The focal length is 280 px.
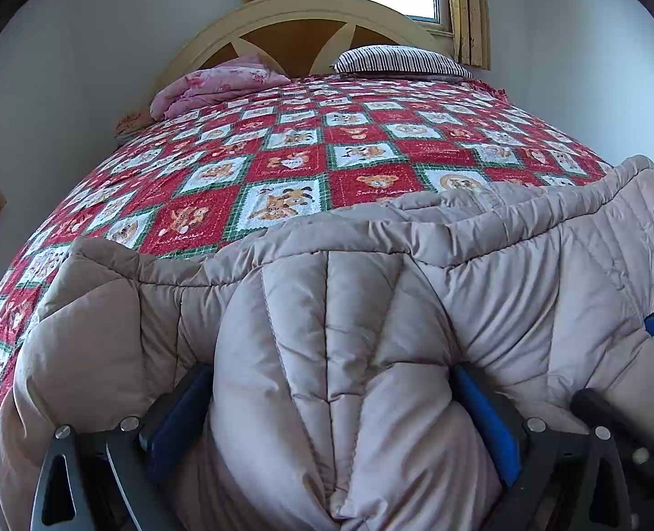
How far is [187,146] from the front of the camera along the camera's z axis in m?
0.45

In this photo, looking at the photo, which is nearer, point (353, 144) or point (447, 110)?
point (353, 144)

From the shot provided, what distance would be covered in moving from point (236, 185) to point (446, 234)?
21.7cm

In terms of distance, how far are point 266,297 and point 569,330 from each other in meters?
0.12

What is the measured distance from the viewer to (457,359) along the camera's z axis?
0.09m

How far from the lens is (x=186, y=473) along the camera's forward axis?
2.24 inches

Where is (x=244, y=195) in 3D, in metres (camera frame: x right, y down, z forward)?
(-0.074, -0.063, 0.239)

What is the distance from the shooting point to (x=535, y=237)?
91 millimetres

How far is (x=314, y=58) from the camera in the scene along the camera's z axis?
1101 millimetres

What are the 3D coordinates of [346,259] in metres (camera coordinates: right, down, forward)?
(0.006, -0.002, 0.091)

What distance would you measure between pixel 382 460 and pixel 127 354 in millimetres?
99

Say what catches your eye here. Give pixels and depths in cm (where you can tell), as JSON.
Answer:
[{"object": "striped pillow", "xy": [400, 60], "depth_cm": 86.2}, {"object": "large puffy beige quilted coat", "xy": [328, 334], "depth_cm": 7.9}, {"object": "headboard", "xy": [301, 31]}, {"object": "bed", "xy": [292, 162], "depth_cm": 28.2}, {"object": "folded pink floral blanket", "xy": [220, 85], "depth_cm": 81.2}]

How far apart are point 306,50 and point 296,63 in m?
0.08

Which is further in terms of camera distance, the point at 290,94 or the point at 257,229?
the point at 290,94

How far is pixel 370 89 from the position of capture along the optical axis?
67.9 cm

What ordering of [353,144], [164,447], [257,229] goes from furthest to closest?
[353,144] → [257,229] → [164,447]

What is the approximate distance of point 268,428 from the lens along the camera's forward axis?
64 mm

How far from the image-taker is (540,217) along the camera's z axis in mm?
91
